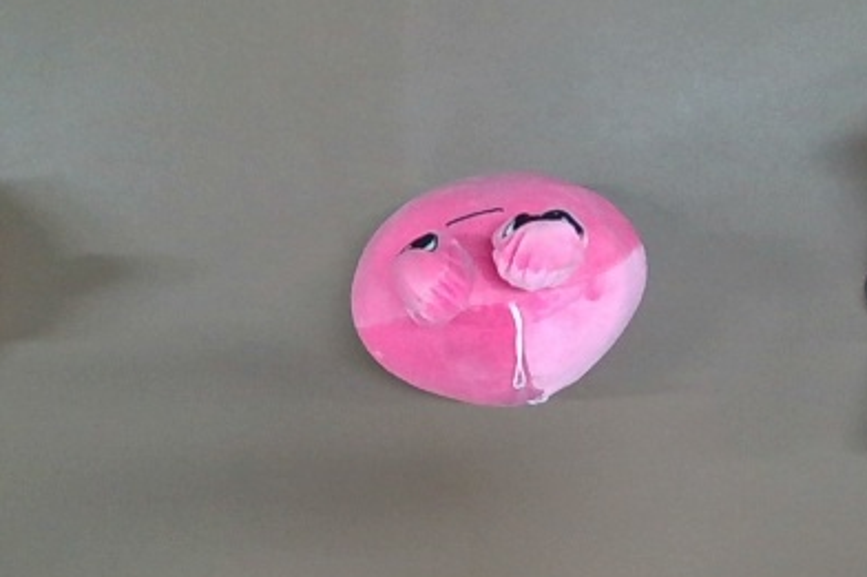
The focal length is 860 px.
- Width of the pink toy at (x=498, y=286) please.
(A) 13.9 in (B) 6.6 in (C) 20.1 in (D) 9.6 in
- (B)
